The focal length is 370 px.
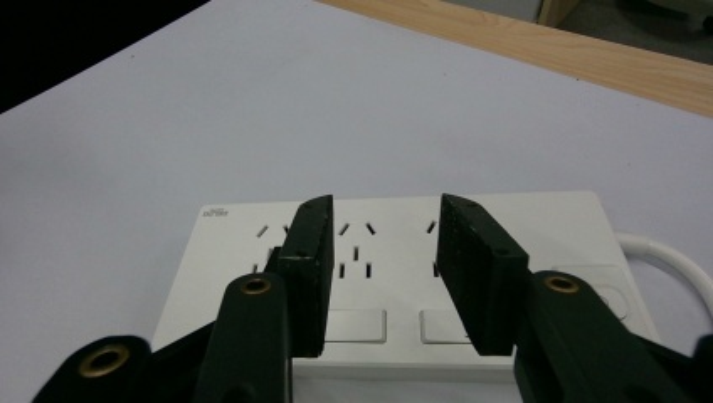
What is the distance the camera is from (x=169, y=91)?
0.330 m

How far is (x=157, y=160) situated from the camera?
27.5 cm

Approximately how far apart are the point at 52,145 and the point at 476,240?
362 mm

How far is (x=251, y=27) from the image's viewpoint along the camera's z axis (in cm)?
38.3

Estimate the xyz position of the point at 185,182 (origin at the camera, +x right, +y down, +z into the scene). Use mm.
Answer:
(-120, -13, 256)

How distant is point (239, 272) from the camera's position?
0.589 ft

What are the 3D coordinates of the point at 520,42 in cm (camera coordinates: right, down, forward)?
(15.4, -14.9, 34.1)

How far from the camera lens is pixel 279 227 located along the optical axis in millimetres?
193

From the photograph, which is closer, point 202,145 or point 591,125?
point 591,125

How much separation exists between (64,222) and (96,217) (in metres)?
0.023

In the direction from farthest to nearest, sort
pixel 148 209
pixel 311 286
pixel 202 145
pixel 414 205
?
pixel 202 145 > pixel 148 209 > pixel 414 205 > pixel 311 286

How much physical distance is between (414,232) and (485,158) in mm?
88

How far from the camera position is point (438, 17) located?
1.268 feet

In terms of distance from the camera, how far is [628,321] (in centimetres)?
13.9

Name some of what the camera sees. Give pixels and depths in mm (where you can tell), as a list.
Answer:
- white cable (665, 256)
- power strip (227, 252): 188 mm

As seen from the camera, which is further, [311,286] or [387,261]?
[387,261]

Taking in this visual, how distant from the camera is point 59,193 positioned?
266 millimetres

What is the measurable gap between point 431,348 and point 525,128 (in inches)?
6.68
